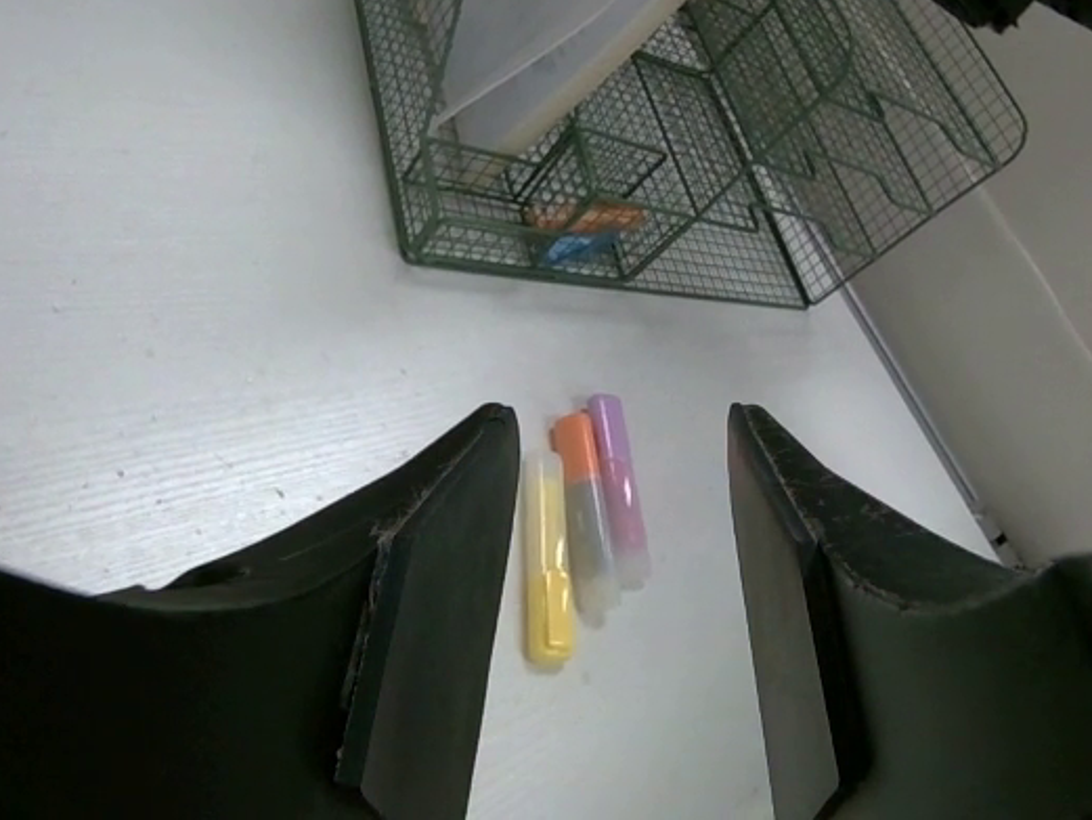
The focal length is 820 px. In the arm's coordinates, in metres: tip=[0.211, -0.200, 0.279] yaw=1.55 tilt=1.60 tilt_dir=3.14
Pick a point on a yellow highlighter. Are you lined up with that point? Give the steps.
Yellow highlighter: pixel (552, 636)
Going straight down, the gripper lands at: (235, 748)
Gap right in the image ≈ 0.131 m
Gap up in the image ≈ 0.068 m
Image right, in the arm's axes = (cos(yaw), sin(yaw)) = (cos(1.55), sin(1.55)) = (0.021, 1.000)
Image up, in the arm's axes = (-sin(yaw), cos(yaw)) = (-1.000, 0.021)
Move = gap right · image right + gap up · image up = 0.131 · (0.021, 1.000) + 0.068 · (-1.000, 0.021) = (-0.065, 0.132) m
Target = tip + move = (0.211, -0.200) + (-0.065, 0.132) = (0.146, -0.068) m
Distance to move = √((-0.065)² + 0.132²) = 0.147 m
Lined up (within 0.02 m)? 0.147 ≥ 0.02, so no
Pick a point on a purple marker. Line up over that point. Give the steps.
Purple marker: pixel (602, 410)
Going straight down, the gripper lands at: (235, 748)
Gap right in the image ≈ 0.152 m
Gap up in the image ≈ 0.214 m
Image right, in the arm's axes = (cos(yaw), sin(yaw)) = (cos(1.55), sin(1.55)) = (0.021, 1.000)
Image up, in the arm's axes = (-sin(yaw), cos(yaw)) = (-1.000, 0.021)
Move = gap right · image right + gap up · image up = 0.152 · (0.021, 1.000) + 0.214 · (-1.000, 0.021) = (-0.211, 0.156) m
Target = tip + move = (0.211, -0.200) + (-0.211, 0.156) = (0.000, -0.044) m
Distance to move = √((-0.211)² + 0.156²) = 0.262 m
Already lined up (within 0.02 m)? 0.262 ≥ 0.02, so no
